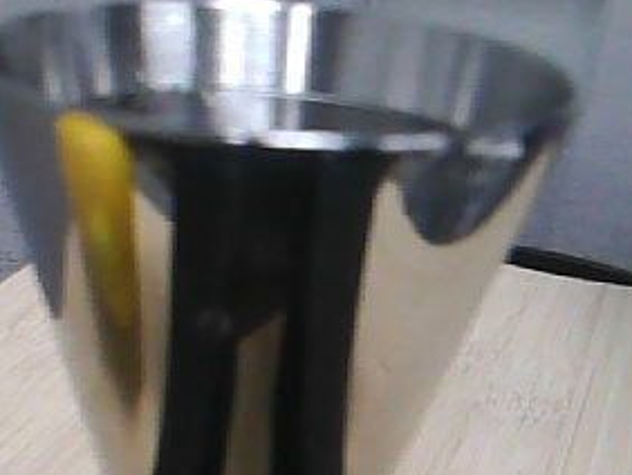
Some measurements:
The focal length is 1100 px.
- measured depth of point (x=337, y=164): 0.072 meters.
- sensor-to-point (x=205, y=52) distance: 0.129 meters.
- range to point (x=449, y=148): 0.076 meters.
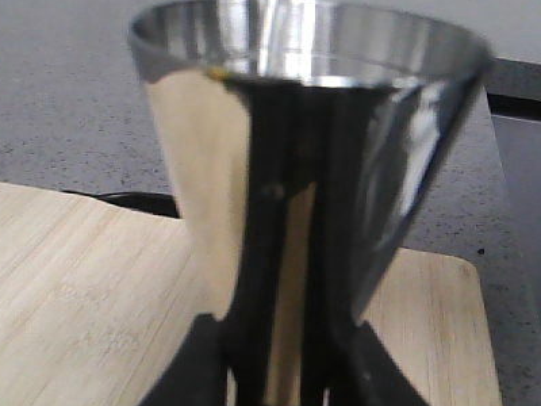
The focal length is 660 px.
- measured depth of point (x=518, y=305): 0.298 meters.
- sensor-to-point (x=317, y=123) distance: 0.069 meters.
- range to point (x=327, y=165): 0.073 meters.
